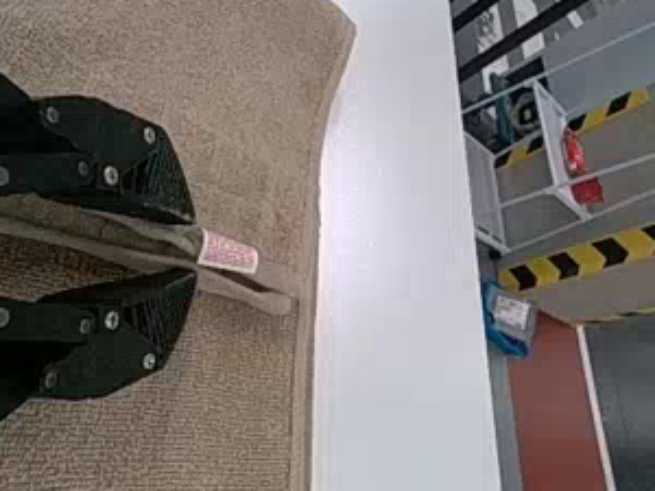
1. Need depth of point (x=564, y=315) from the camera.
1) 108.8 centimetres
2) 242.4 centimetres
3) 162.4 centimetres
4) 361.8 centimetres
2
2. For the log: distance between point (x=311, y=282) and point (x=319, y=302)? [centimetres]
1.6 centimetres
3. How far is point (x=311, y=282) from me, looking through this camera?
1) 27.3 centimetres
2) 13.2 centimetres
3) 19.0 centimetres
1
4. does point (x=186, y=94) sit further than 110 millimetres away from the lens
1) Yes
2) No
1
